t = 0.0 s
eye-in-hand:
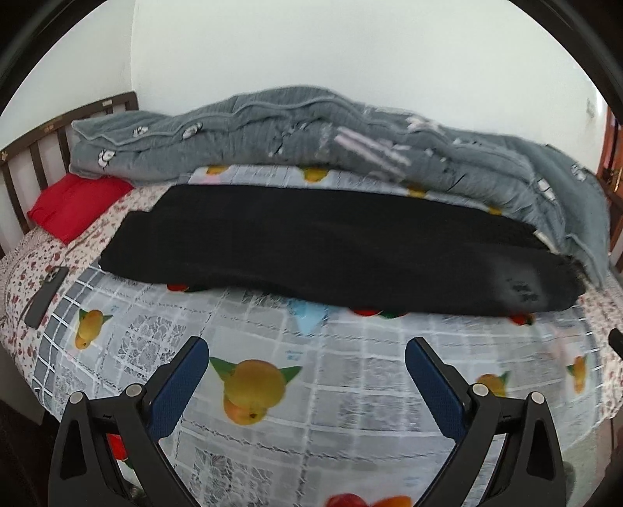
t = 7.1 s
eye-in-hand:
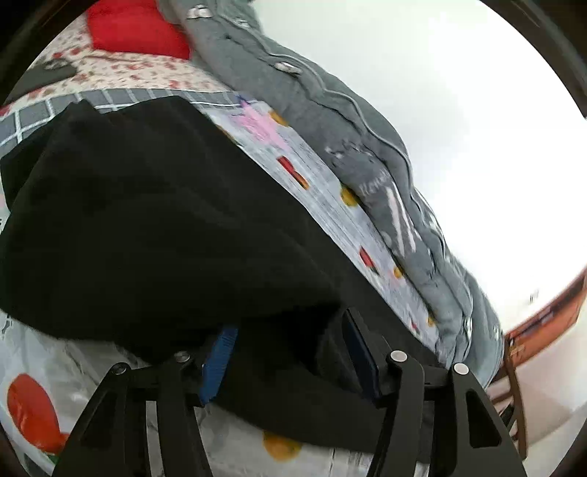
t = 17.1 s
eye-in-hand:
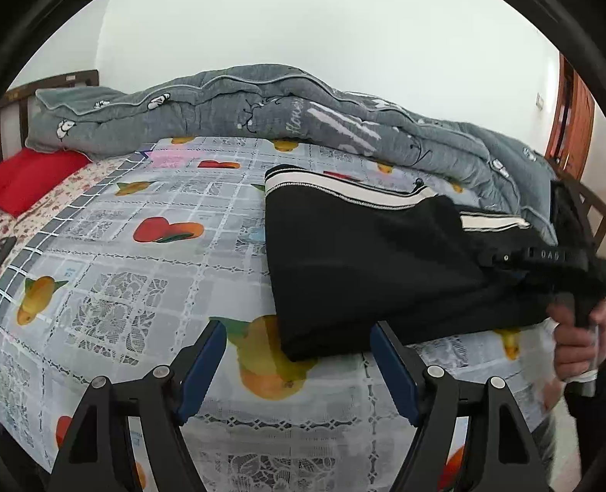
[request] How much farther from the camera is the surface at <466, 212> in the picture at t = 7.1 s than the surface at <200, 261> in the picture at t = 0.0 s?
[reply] 40.7 centimeters
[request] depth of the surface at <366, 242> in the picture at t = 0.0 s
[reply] 31.1 centimeters
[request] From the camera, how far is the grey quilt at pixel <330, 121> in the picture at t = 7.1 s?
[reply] 46.9 centimeters
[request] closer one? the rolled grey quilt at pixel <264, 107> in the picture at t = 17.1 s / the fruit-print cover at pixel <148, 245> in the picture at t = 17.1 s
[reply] the fruit-print cover
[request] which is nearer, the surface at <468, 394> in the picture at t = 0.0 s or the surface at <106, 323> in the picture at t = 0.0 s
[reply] the surface at <468, 394> in the picture at t = 0.0 s
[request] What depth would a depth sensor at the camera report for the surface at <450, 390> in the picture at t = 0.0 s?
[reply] 6.8 centimeters
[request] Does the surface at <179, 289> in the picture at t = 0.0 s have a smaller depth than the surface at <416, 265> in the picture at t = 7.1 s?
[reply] yep
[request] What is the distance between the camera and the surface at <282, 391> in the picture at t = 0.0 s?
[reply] 19.5 centimeters
